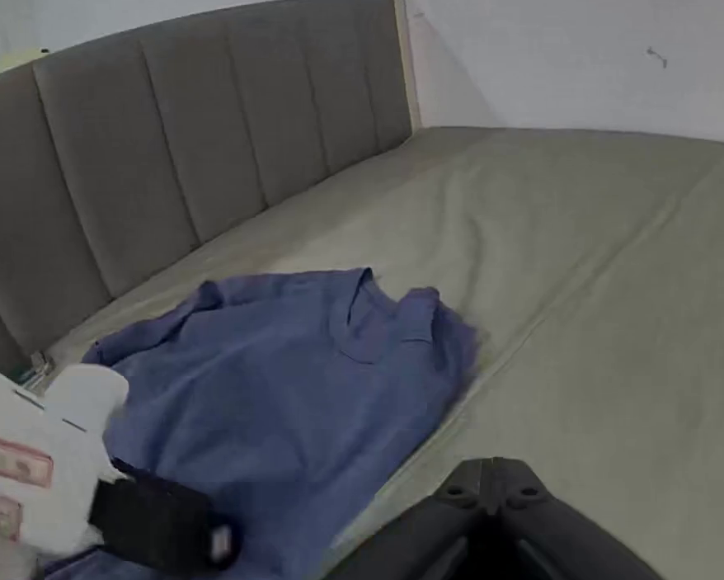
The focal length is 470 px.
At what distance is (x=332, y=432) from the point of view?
333 millimetres

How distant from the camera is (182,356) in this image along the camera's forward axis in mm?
463

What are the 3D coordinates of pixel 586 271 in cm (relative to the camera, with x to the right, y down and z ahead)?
(21.9, -1.7, 42.2)

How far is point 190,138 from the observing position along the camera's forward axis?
0.690m

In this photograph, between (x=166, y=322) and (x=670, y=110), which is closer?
(x=166, y=322)

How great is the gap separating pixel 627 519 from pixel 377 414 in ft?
0.608

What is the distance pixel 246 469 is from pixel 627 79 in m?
0.926

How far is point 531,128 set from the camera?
963 mm

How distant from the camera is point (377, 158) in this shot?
951 mm

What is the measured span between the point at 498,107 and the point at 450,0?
0.278 meters

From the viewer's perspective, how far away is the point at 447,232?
56.6 cm

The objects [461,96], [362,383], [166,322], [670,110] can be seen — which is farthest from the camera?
[461,96]

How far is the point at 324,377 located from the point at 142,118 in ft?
1.607

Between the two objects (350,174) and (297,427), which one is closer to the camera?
(297,427)

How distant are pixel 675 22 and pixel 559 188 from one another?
0.463m

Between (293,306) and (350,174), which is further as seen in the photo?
(350,174)

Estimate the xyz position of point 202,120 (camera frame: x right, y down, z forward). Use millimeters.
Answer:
(-263, -256, 696)

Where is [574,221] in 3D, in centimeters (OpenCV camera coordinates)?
(25.4, -8.3, 51.9)

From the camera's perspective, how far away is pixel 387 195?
73.0 cm

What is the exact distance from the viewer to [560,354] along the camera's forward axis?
0.338m

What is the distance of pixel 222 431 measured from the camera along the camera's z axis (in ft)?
1.179

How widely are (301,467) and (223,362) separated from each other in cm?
15.9

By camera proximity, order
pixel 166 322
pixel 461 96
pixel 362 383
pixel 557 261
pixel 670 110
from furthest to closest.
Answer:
pixel 461 96 → pixel 670 110 → pixel 166 322 → pixel 557 261 → pixel 362 383
